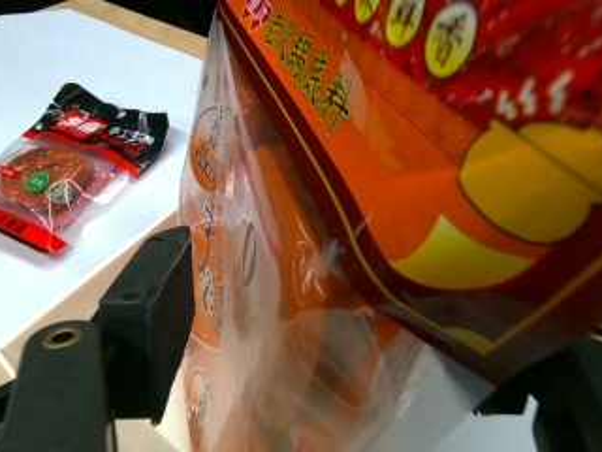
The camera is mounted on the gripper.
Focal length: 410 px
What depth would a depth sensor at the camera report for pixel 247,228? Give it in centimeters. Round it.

10 cm.

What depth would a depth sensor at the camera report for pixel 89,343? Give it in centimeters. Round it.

6 cm.

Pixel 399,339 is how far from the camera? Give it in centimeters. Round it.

7 cm.

